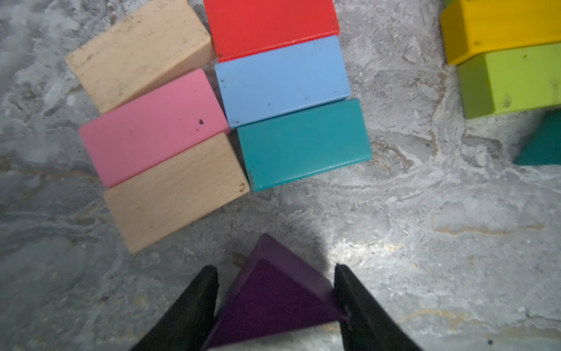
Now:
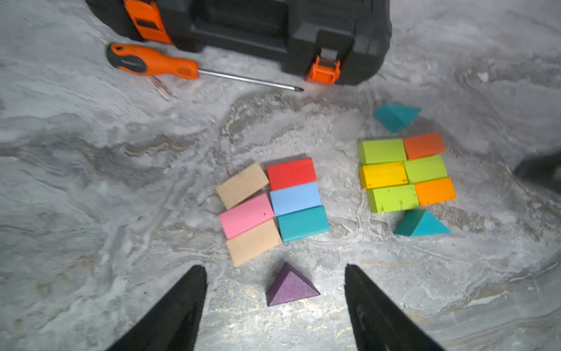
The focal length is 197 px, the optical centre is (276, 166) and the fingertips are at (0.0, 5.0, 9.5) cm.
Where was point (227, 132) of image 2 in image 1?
out of view
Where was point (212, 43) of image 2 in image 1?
out of view
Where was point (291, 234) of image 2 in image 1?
[274, 172]
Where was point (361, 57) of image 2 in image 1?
out of view
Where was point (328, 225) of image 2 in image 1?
[368, 147]
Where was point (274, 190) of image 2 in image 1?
[227, 61]
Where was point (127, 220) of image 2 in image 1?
out of view
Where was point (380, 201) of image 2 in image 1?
[503, 85]
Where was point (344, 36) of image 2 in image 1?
out of view
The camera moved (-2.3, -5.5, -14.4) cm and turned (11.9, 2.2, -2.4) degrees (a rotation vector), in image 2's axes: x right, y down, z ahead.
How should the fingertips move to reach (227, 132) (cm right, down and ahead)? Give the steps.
In image 1: out of view, so can't triangulate
Depth by eye ≈ 26.5 cm
Right of the camera ≈ -6.5 cm
Down from the camera ≈ -4.2 cm
Offset = (right, down, depth) - fingertips = (-6.5, -4.2, 26.5) - (0.0, 5.0, 9.5) = (-6.5, -9.2, 17.0) cm
Between the fingers? no
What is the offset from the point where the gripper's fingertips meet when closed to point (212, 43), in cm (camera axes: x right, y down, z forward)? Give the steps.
In image 1: out of view, so can't triangulate
Depth by eye ≈ 25.3 cm
Right of the camera ≈ -8.2 cm
Down from the camera ≈ -14.7 cm
Offset = (right, down, depth) - fingertips = (-8.2, -14.7, 25.3) - (0.0, 5.0, 9.5) = (-8.2, -19.7, 15.8) cm
Between the fingers? no
